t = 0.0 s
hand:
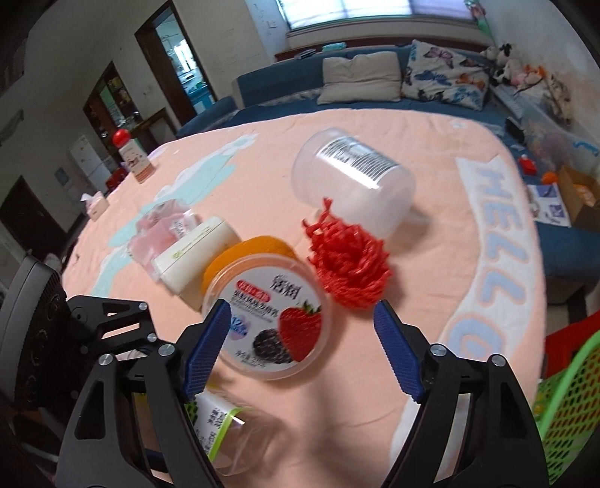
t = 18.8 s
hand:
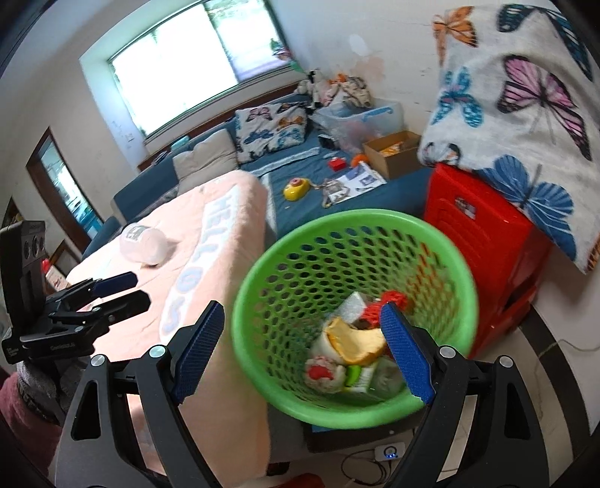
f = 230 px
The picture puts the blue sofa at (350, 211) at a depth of 32.5cm.
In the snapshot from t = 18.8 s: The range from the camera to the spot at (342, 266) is 37.5cm.
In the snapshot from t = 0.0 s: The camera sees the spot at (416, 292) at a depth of 17.2cm.
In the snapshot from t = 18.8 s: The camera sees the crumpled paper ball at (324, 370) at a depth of 28.2cm.
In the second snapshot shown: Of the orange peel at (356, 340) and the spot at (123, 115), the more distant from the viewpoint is the spot at (123, 115).
